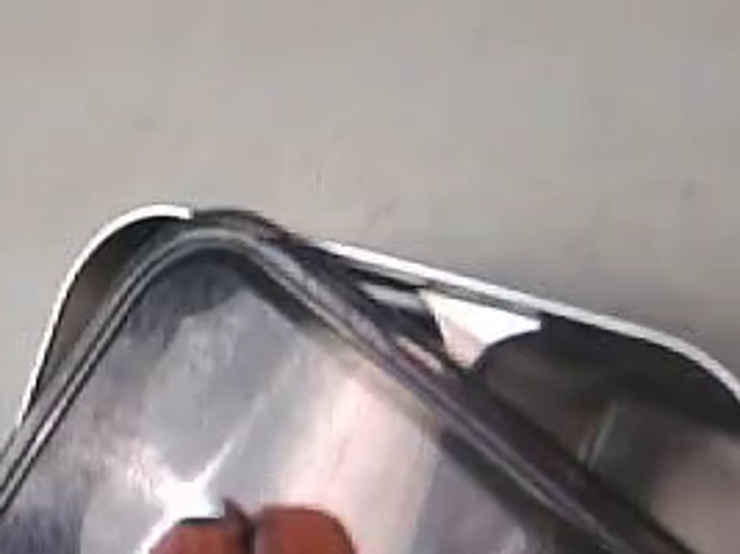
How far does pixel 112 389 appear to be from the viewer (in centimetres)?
35.8

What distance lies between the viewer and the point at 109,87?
50.4 centimetres

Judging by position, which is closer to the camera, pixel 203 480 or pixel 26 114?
pixel 203 480

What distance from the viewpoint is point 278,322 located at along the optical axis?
33.1 centimetres

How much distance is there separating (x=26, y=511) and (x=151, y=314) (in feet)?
0.210

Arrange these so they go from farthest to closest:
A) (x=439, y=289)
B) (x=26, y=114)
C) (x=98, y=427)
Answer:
(x=26, y=114), (x=98, y=427), (x=439, y=289)

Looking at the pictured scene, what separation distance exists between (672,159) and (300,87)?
135 millimetres

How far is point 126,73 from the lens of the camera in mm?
500

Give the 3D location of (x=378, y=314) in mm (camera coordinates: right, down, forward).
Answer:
(2, 9, 319)

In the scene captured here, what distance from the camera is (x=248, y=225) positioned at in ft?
1.141

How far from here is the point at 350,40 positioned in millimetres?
436

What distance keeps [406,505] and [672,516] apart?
0.071 metres

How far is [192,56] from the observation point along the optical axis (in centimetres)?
48.0

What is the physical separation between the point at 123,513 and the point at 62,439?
3.1 cm

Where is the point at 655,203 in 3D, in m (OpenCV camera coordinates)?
(0.072, -0.019, 0.356)

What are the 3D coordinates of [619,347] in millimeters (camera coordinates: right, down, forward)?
(52, 15, 293)

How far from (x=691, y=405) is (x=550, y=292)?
6.3 cm

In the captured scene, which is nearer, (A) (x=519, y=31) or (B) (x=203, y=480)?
(B) (x=203, y=480)

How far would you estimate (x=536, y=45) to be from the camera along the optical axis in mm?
392

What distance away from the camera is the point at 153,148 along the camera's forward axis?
48.0 cm

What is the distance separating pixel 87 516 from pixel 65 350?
0.056 meters

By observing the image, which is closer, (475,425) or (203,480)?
(475,425)

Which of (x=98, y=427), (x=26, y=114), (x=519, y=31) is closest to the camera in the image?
(x=98, y=427)
